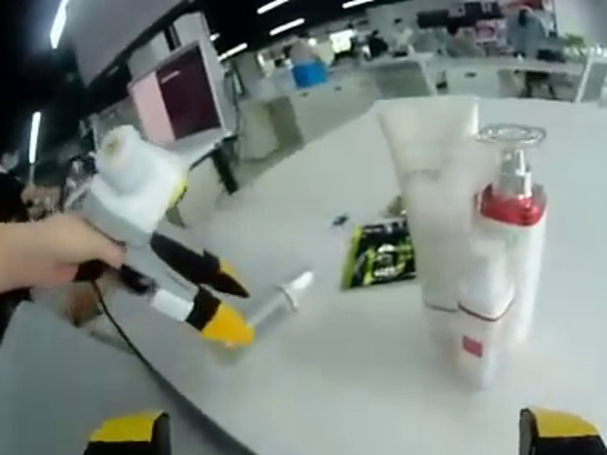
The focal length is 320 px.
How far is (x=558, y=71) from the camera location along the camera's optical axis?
1629mm

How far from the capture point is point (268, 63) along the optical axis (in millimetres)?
4378

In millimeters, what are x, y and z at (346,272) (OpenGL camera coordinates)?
(48, -51, -361)

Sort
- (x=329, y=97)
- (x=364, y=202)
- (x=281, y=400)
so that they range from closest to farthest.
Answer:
(x=281, y=400)
(x=364, y=202)
(x=329, y=97)

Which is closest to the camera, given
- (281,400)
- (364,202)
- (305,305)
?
(281,400)

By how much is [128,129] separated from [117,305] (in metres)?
0.41

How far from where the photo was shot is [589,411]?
0.13 m

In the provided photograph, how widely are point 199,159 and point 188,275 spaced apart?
0.43 m

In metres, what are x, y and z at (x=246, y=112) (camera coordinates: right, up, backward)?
(-0.670, 1.322, -3.564)

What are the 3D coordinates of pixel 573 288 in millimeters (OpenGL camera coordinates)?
(252, -48, -224)

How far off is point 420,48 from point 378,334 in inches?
194.39

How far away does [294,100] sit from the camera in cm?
295.6

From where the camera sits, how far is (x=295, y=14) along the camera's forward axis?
4292mm

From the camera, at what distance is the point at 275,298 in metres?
0.32

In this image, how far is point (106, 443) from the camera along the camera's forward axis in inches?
2.80

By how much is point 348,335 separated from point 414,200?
0.480 ft

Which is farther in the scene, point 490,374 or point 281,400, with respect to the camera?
point 281,400

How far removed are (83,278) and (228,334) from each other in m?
0.14

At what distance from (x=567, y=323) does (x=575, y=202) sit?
0.755 ft

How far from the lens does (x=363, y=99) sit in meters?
2.50

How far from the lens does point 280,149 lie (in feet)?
12.18

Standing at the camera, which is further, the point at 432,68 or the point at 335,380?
the point at 432,68

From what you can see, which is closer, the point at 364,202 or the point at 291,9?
the point at 364,202
